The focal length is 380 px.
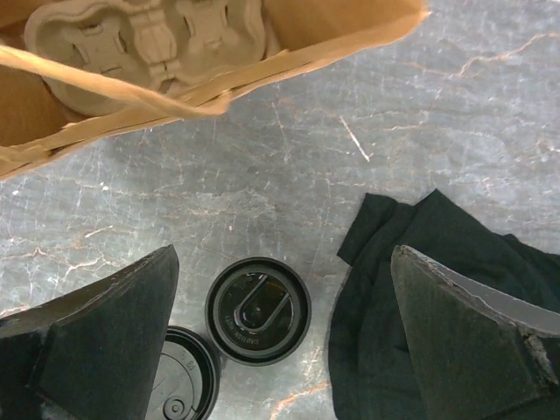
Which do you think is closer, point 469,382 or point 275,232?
point 469,382

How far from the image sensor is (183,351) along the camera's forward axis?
29.8 cm

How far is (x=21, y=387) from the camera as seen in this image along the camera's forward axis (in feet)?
0.207

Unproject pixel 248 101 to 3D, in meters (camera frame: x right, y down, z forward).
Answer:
(-0.040, -0.141, 0.490)

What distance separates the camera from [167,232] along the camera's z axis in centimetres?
44.8

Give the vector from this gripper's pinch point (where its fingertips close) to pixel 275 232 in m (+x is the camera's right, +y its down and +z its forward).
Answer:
(-0.007, 0.009, 0.296)

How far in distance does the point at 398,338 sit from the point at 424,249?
105 mm

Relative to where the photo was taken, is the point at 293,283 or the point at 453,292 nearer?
the point at 453,292

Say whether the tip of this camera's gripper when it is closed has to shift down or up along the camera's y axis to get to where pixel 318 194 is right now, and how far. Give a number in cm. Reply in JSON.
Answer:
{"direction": "up", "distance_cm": 3.6}

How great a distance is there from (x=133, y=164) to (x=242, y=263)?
0.774ft

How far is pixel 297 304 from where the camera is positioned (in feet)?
0.997

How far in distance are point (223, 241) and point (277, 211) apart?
7.3cm

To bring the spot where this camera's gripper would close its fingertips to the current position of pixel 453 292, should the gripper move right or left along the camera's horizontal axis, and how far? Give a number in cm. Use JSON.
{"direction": "right", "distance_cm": 4.2}

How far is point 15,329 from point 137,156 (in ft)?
1.416

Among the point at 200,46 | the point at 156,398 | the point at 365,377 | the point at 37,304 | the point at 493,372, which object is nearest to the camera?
the point at 493,372

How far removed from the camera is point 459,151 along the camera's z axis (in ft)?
1.531

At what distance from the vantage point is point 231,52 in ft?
1.290

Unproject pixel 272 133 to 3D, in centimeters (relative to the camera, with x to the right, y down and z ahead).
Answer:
(-0.9, -9.6, 47.8)

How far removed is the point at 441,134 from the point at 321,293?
0.824 feet

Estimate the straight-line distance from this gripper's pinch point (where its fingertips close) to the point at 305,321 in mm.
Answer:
177

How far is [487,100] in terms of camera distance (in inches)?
19.07

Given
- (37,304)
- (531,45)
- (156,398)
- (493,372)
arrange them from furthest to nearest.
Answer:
(531,45), (37,304), (156,398), (493,372)

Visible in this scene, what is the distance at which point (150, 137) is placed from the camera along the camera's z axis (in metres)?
0.479

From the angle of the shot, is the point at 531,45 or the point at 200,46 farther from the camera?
the point at 531,45

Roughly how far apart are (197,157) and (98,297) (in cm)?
39.2

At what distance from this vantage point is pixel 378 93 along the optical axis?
48.9 cm

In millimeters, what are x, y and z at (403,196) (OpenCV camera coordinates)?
(150, -16, 453)
